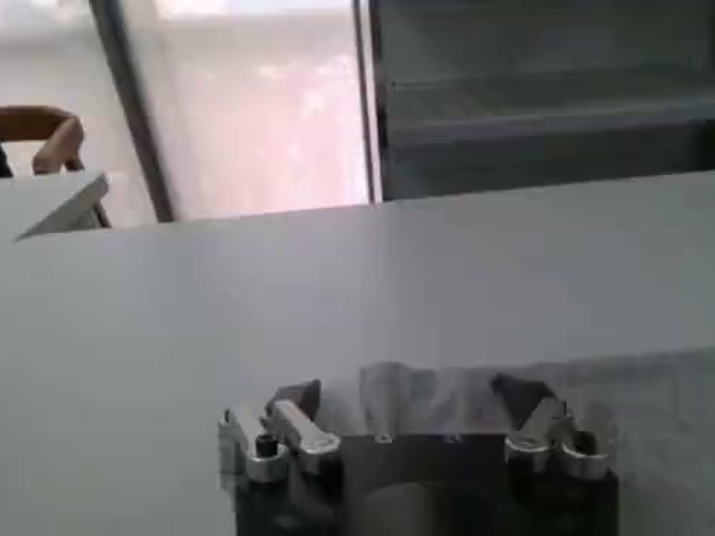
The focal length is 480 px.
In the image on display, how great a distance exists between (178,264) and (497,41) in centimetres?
112.2

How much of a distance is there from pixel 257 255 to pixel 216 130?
127.6 cm

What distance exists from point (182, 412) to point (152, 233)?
23.4cm

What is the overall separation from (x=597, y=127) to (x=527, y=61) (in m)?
0.402

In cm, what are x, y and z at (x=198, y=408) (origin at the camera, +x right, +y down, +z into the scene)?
(-7.6, 6.8, 23.5)

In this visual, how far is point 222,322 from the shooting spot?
0.972 feet

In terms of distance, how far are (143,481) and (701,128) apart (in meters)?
1.553

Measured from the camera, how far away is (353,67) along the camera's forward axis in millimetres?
1402

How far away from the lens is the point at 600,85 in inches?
43.00

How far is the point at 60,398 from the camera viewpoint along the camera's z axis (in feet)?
0.827

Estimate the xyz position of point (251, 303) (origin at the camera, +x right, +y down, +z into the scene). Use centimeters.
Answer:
(-6.8, 2.3, 31.3)

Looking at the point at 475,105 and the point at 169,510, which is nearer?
the point at 169,510

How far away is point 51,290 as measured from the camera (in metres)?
0.353

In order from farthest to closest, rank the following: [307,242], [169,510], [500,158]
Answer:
[500,158]
[307,242]
[169,510]

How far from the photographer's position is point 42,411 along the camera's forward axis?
245 millimetres

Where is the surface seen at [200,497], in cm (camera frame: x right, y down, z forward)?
(-6.2, 9.1, 19.1)

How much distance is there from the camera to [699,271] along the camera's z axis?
29.2cm

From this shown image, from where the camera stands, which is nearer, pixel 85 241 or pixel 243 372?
pixel 243 372

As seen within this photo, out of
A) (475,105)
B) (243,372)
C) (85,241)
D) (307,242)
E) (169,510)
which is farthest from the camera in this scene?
(475,105)

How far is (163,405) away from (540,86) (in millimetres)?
1144

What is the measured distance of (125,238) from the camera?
1.375ft

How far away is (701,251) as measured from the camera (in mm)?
313

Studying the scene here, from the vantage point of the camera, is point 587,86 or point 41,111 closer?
point 587,86
